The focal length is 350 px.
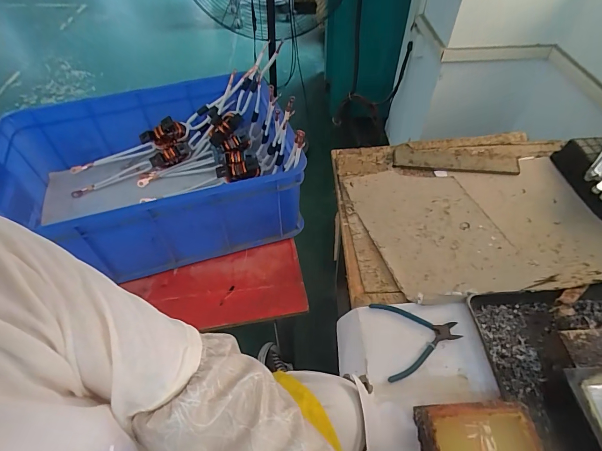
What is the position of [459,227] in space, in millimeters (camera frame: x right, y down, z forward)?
(347, 5, 759)

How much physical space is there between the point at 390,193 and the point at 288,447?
63.7 cm

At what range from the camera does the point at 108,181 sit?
3.036 ft

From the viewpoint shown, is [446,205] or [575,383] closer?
[575,383]

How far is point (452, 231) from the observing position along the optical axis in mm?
754

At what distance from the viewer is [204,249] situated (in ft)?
2.44

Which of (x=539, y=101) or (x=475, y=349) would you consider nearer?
(x=475, y=349)

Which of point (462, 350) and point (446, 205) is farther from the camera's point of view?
point (446, 205)

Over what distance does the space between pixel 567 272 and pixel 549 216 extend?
0.19 m

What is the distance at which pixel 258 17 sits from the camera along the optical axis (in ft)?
6.60

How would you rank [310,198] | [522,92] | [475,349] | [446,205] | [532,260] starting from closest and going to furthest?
[475,349]
[532,260]
[446,205]
[522,92]
[310,198]

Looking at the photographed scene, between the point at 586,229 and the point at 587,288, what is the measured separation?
18.2cm

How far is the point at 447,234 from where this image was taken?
750 millimetres

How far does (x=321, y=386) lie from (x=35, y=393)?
373 mm

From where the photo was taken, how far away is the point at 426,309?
603 millimetres

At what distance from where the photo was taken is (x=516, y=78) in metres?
1.28

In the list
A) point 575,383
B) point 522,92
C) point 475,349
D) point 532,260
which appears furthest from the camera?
point 522,92

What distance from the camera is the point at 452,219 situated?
2.551ft

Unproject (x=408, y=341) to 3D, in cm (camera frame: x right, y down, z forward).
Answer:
(17.6, 19.0, 56.8)

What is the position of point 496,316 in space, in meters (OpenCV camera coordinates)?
(0.335, 0.156, 0.595)

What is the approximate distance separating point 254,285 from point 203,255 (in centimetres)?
13.4

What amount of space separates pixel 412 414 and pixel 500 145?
2.382 ft

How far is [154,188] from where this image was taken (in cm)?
92.7
